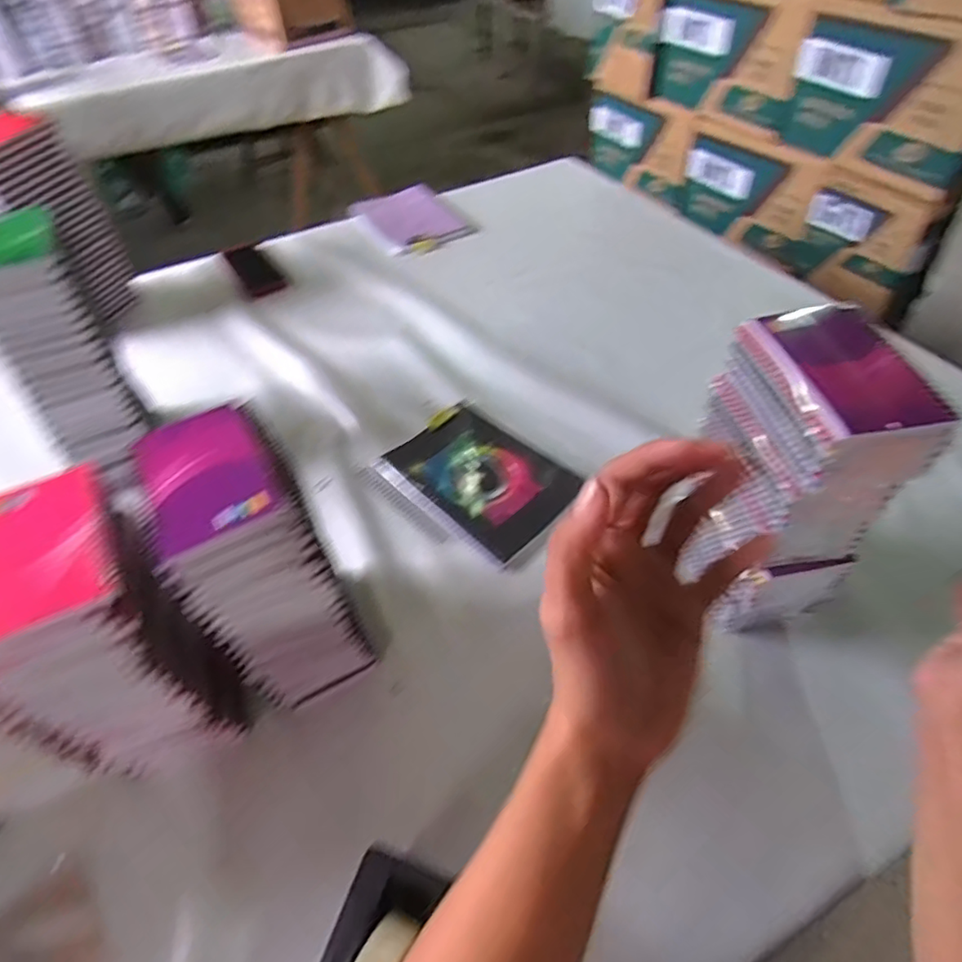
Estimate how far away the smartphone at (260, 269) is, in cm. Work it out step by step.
Edges: (242, 246), (270, 294)
True size across the view ≈ 9.7 cm
Apparent size = √((270 − 242)² + (294 − 246)²) = 56 px
Focal length ≈ 620 px
Depth = focal length × true size / apparent size = 620 × 9.7 / 56 = 107.4 cm
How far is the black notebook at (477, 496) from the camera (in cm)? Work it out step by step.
Edges: (394, 448), (542, 542)
True size across the view ≈ 20.8 cm
Apparent size = √((542 − 394)² + (542 − 448)²) = 175 px
Depth = focal length × true size / apparent size = 620 × 20.8 / 175 = 73.7 cm
